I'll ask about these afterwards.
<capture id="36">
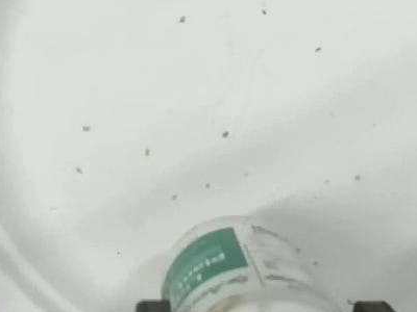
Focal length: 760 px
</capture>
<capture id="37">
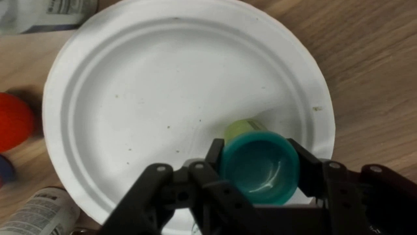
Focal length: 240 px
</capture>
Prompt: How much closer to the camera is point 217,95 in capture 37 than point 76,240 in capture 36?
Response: 3.1 inches.

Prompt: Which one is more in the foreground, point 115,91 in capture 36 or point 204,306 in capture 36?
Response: Point 204,306 in capture 36.

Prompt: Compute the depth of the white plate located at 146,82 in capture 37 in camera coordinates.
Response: 7.1 inches.

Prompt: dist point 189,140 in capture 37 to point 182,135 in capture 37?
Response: 0.3 inches.

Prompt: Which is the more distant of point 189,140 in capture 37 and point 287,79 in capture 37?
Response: Point 189,140 in capture 37.

